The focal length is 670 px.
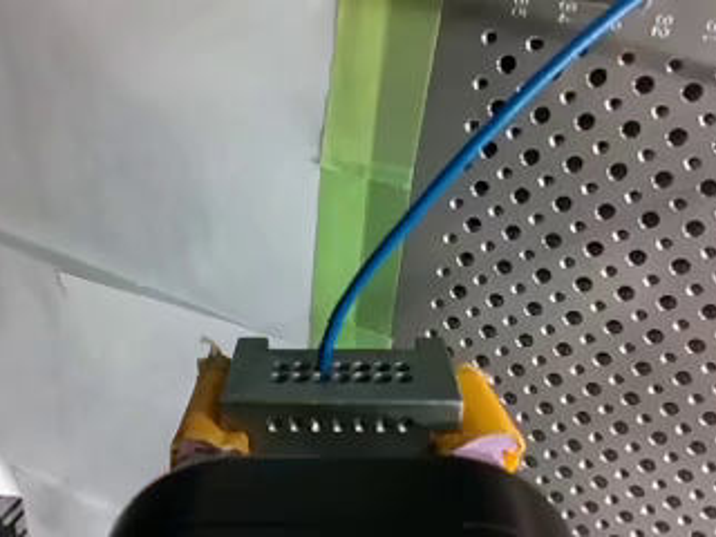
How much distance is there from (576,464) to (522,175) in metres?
0.175

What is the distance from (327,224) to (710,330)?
0.660ft

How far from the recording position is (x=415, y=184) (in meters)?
0.352

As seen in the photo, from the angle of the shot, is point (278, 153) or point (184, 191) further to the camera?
point (184, 191)

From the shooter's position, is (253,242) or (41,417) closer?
(253,242)

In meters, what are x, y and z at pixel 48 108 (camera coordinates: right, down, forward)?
(-0.187, -0.096, 0.404)

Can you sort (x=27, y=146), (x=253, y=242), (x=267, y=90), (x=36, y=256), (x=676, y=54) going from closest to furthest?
(x=676, y=54), (x=267, y=90), (x=253, y=242), (x=27, y=146), (x=36, y=256)

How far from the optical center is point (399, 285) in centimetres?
37.9

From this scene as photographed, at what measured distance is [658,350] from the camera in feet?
1.154

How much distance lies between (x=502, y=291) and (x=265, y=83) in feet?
0.546

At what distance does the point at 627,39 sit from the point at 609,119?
0.113ft

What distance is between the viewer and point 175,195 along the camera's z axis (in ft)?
1.305

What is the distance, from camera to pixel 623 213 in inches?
12.95

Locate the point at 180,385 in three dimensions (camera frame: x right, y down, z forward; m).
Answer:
(-0.125, 0.082, 0.466)

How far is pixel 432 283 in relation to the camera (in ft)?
1.221

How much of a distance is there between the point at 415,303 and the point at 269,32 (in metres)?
0.163

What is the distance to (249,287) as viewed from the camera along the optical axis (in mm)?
408

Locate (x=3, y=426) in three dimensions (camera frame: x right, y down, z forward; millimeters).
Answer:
(-302, 134, 561)

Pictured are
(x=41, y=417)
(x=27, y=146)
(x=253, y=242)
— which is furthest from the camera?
(x=41, y=417)

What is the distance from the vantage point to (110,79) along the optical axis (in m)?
0.381

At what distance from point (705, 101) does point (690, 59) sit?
0.065ft

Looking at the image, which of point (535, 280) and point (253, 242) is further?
point (253, 242)

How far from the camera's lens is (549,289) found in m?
0.355
